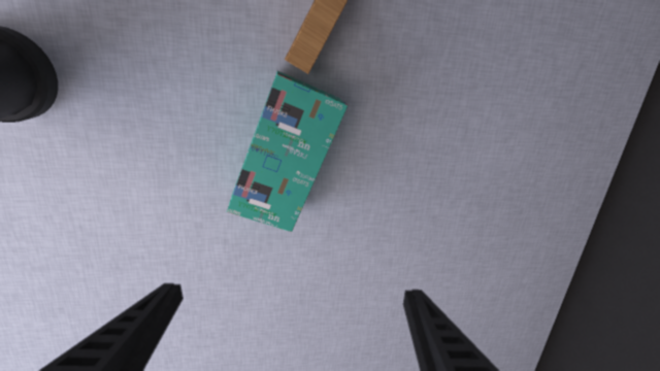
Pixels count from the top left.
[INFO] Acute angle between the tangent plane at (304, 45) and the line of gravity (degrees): 90
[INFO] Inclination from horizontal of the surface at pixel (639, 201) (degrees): 90
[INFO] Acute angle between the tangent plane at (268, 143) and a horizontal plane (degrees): 0
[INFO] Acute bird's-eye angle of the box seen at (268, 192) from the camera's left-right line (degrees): 66
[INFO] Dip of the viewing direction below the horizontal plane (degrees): 67
